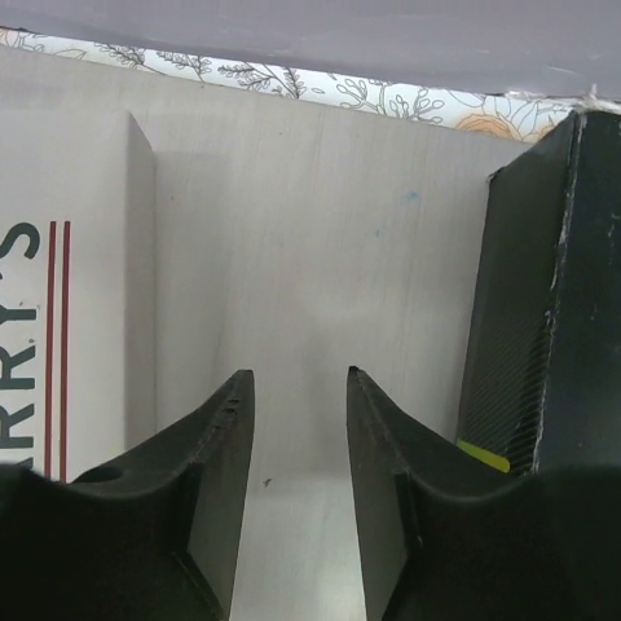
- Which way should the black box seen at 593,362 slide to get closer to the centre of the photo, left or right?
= left
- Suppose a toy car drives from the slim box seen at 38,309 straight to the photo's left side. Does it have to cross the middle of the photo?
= no
